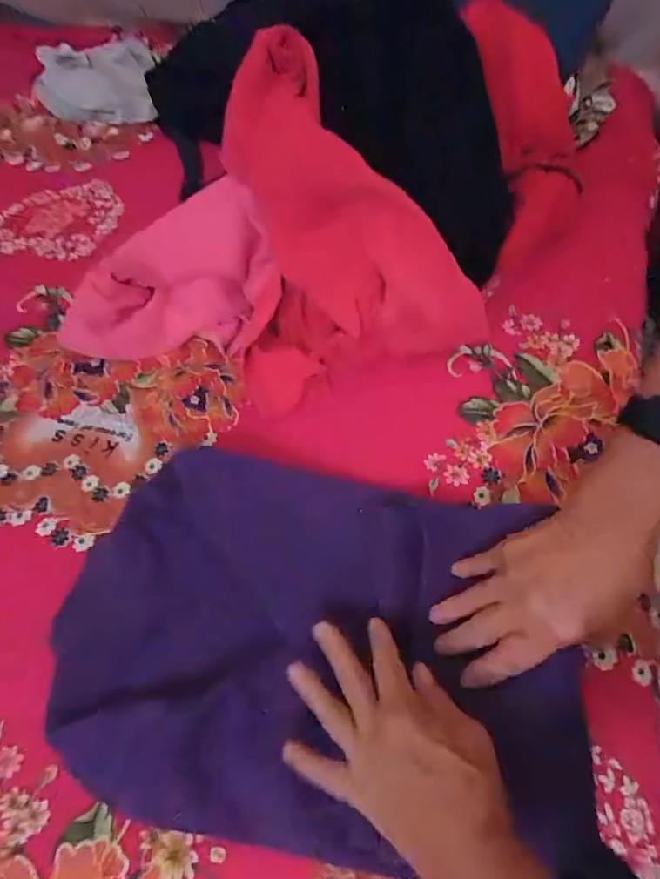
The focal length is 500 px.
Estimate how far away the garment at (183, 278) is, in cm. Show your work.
Endpoints: (59, 341), (256, 207)
Physical size ≈ 28.5 cm
Size in pixels = √((256 - 59)² + (341 - 207)²) = 238 px
Depth = focal length · physical size / size in pixels = 500 · 28.5 / 238 = 59.9 cm
